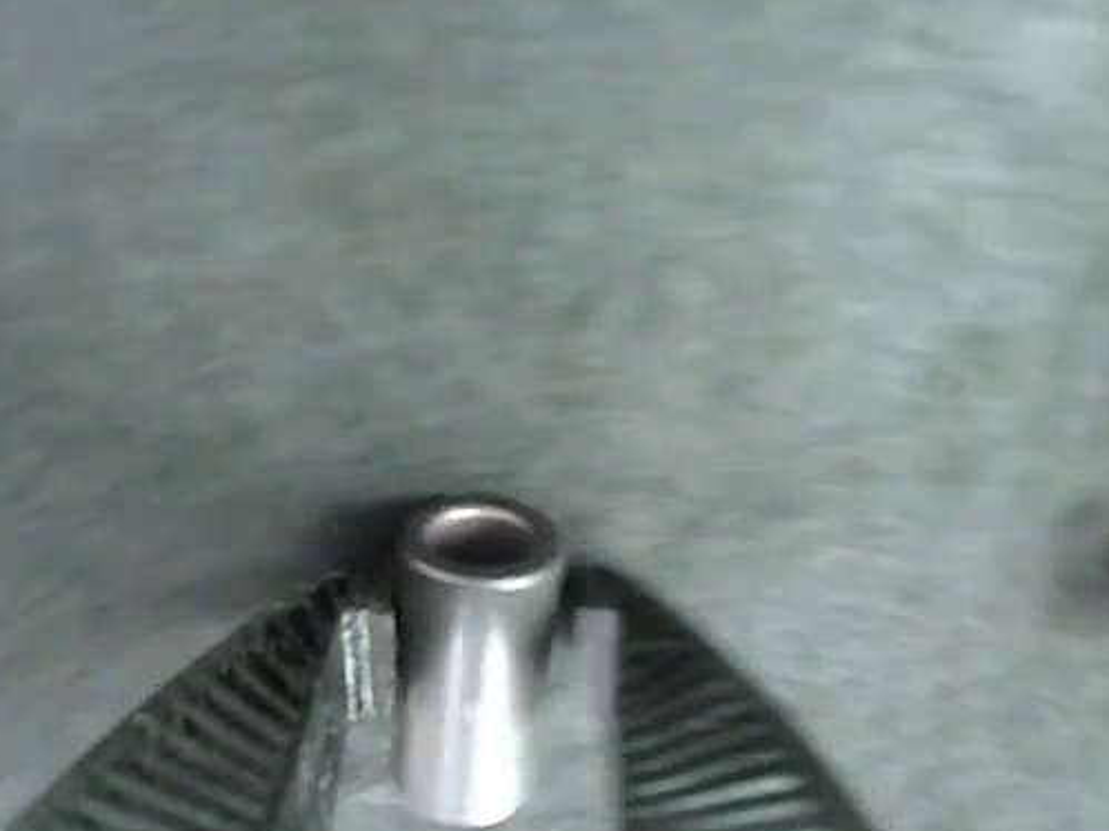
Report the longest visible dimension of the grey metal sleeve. Approximately 4.2 cm
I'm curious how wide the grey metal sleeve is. Approximately 1.8 cm
